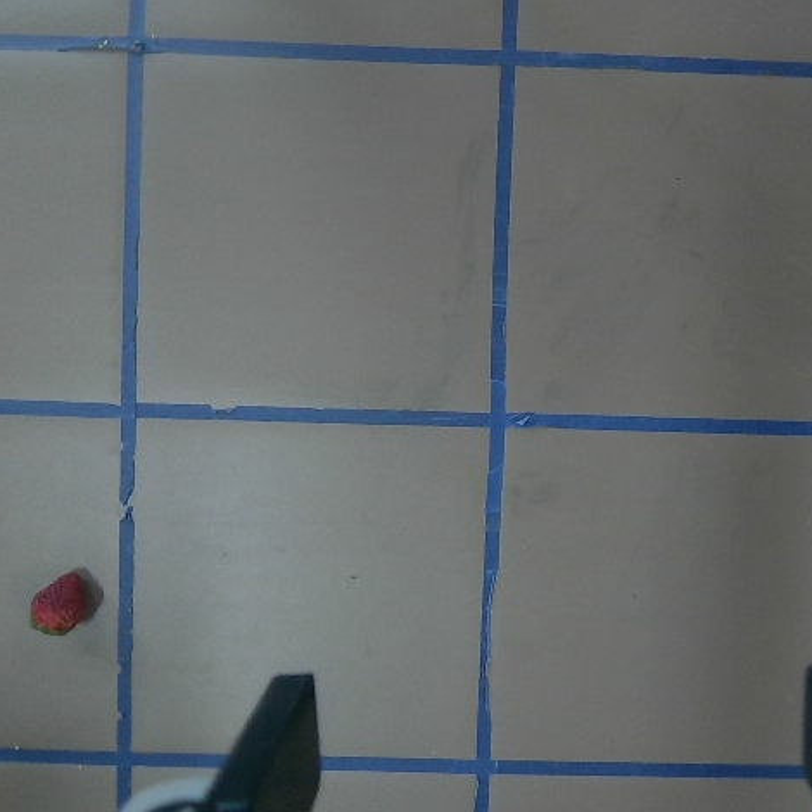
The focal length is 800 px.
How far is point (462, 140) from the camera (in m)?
0.524
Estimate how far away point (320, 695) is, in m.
0.533
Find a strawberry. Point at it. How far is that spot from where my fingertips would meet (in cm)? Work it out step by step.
Where the fingertips would meet: pixel (555, 689), depth: about 16.0 cm
Strawberry: pixel (64, 603), depth: about 50.7 cm
Ahead = object depth - fingertip depth = 50.7 - 16.0 = 34.7 cm
Right of the fingertips: about -28.5 cm
Down from the fingertips: about 7.1 cm
Distance = sqrt(ahead^2 + right^2 + down^2) = sqrt(34.7^2 + (-28.5)^2 + 7.1^2) = 45.5 cm
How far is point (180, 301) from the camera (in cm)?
52.3
